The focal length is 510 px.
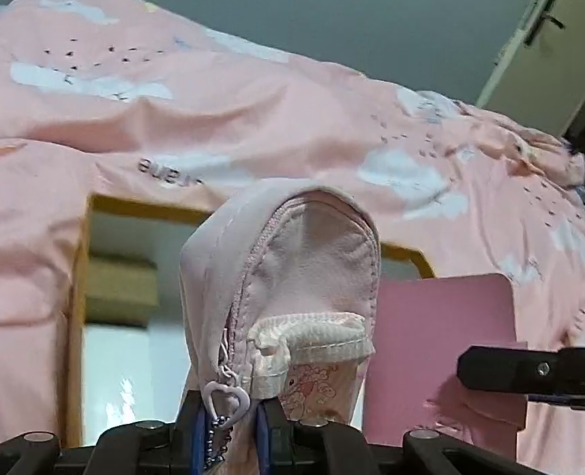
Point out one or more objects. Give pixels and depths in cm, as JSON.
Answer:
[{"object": "small pale pink zip pouch", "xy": [280, 303], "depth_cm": 13.6}, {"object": "flat pink card holder", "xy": [442, 344], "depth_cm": 21.7}, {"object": "small tan carton", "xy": [121, 283], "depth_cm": 36.4}]

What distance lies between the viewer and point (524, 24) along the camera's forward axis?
1.873 meters

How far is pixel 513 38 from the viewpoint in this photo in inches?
76.79

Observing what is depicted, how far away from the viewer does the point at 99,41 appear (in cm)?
79.9

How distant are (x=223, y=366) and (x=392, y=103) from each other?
1.139 metres

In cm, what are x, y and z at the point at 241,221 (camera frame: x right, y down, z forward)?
(-1.3, -0.4, 13.3)

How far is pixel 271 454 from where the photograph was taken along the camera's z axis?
0.098 meters

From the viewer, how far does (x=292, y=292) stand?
0.450 feet

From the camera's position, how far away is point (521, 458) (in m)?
0.392

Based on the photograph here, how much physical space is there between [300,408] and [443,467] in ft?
0.218

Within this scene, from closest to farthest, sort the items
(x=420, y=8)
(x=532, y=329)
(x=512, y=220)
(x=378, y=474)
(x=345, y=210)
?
(x=378, y=474) < (x=345, y=210) < (x=532, y=329) < (x=512, y=220) < (x=420, y=8)

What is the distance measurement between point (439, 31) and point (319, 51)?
0.527m

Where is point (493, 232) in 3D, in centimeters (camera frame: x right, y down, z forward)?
(35.7, -1.5, 85.5)

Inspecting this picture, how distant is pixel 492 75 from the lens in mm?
2016

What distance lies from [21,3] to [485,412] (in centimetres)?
99.8

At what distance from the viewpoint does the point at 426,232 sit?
2.401 ft

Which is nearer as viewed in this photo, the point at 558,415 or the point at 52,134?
the point at 558,415
